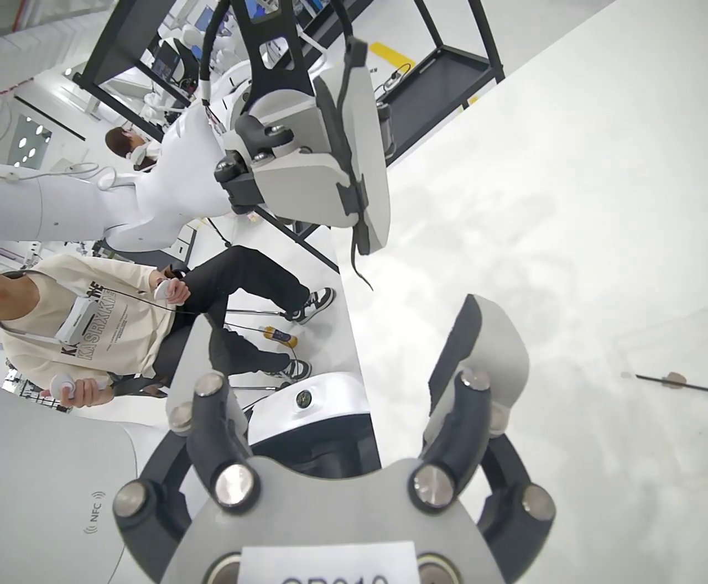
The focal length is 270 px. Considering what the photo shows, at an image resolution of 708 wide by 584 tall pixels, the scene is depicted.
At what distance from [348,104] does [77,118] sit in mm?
5259

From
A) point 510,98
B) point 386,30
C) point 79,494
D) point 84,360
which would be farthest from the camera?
point 386,30

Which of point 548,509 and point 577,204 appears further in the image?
point 577,204

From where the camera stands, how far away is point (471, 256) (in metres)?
0.294

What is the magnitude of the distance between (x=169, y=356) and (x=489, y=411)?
1068 millimetres

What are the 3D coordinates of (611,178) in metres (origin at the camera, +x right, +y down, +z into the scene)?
(0.255, -0.110, 0.228)

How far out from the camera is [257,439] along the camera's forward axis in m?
0.694

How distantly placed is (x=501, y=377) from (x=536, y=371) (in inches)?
7.23

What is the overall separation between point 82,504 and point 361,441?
1.779ft

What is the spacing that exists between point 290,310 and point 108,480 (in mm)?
960

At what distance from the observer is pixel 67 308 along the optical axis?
76.7cm

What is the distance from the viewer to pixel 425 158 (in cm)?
40.6

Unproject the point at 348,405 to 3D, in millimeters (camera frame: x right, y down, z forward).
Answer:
(6, 265, 619)

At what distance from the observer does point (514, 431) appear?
209 millimetres

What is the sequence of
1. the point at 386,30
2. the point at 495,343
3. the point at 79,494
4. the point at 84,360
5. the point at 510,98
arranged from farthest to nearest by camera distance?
1. the point at 386,30
2. the point at 84,360
3. the point at 510,98
4. the point at 79,494
5. the point at 495,343

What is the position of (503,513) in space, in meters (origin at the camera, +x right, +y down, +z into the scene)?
(0.041, 0.057, 0.065)

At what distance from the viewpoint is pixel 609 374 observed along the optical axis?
0.183m

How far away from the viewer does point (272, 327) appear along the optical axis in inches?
54.81

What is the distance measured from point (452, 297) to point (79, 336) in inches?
42.66

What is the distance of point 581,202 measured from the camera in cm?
23.9

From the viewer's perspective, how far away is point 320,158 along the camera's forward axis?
9.3 centimetres

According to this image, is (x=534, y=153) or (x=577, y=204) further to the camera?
(x=534, y=153)

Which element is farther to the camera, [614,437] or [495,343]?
[614,437]
